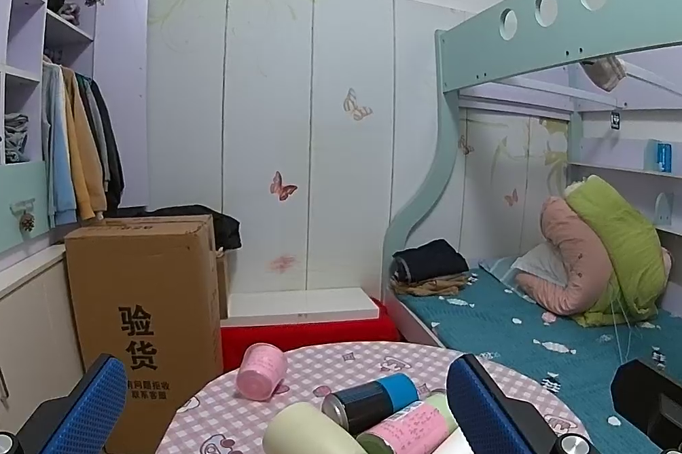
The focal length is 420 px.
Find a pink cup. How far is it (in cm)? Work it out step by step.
Position in the image: (261, 372)
Endpoints: (241, 364), (282, 380)
Apparent span = √((282 − 241)² + (380 − 364)²) = 44 px
True span ≈ 6.4 cm
Depth = focal length × true span / apparent span = 420 × 6.4 / 44 = 61.1 cm
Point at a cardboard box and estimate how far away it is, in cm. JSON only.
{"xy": [140, 277], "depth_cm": 116.6}
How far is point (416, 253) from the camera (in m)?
1.813
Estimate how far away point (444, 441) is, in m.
0.388
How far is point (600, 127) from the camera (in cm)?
172.5
